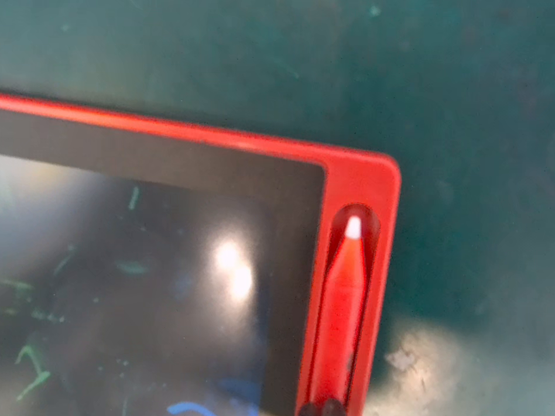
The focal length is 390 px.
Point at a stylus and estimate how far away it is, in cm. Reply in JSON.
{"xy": [344, 284], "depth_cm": 8.4}
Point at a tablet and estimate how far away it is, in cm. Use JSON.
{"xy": [36, 279], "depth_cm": 9.2}
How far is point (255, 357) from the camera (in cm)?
9.3
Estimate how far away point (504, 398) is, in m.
0.09
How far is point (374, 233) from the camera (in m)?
0.08
